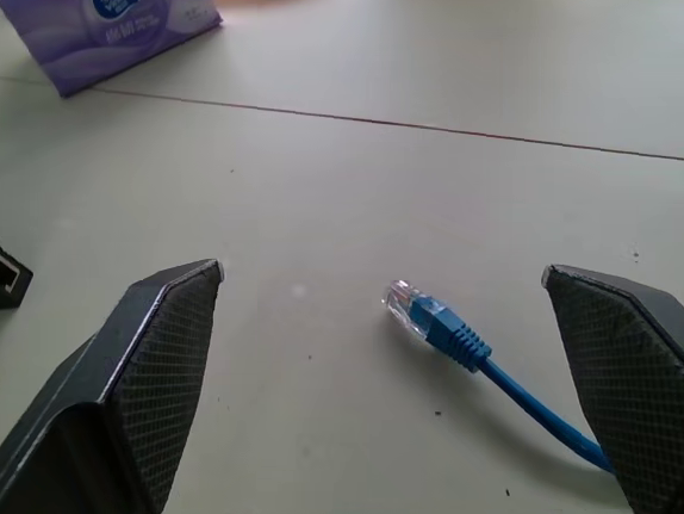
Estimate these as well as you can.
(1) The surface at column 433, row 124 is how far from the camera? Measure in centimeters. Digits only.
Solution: 24.0
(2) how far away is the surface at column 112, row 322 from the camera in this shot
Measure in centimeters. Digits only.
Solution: 6.8
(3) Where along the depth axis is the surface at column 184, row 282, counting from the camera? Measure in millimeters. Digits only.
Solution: 81
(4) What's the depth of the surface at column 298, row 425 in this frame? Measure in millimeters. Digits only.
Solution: 146
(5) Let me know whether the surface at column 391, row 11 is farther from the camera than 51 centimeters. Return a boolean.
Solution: false
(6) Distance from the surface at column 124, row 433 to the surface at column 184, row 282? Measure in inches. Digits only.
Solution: 1.1
